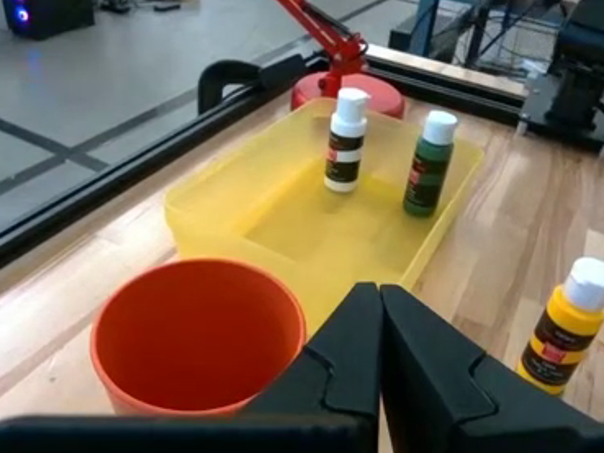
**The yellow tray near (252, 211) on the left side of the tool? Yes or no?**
Yes.

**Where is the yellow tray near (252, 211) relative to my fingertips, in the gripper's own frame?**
Left: 8.1 cm, down: 10.0 cm, forward: 37.1 cm.

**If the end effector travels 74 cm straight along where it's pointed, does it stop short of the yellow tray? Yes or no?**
No.

